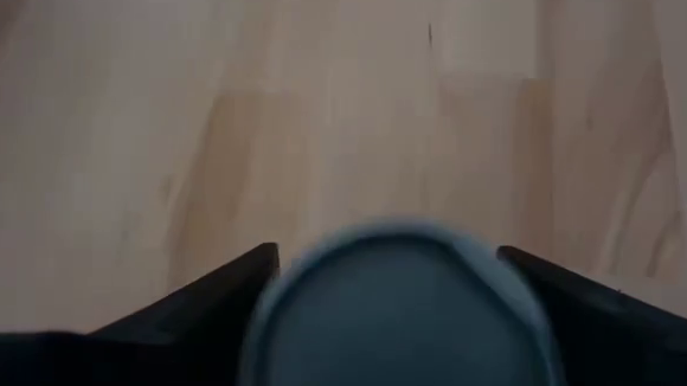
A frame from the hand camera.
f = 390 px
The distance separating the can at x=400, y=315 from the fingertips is 29 millimetres.
